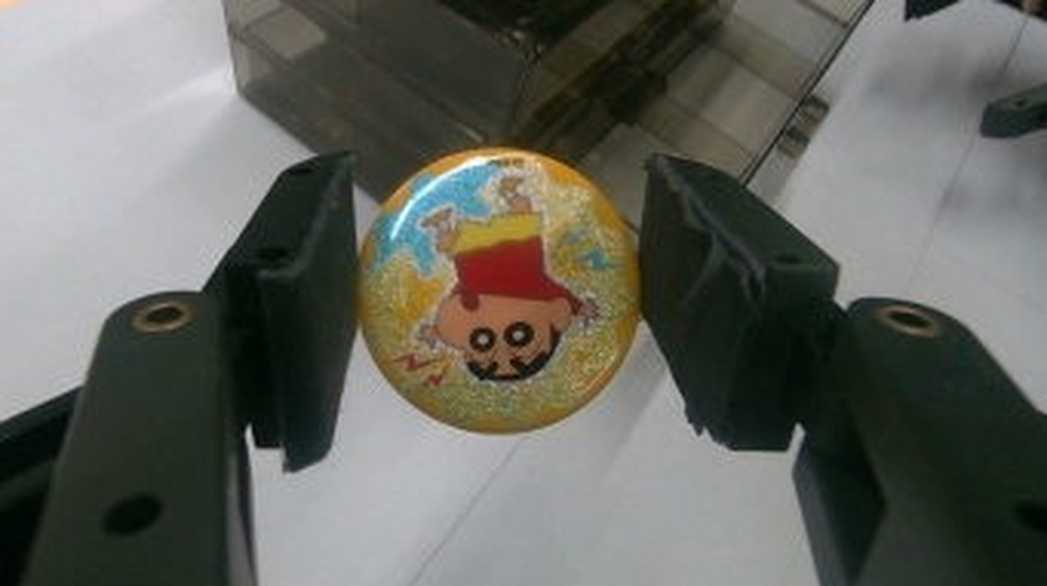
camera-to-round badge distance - 3.7 inches
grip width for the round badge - 1.5 inches
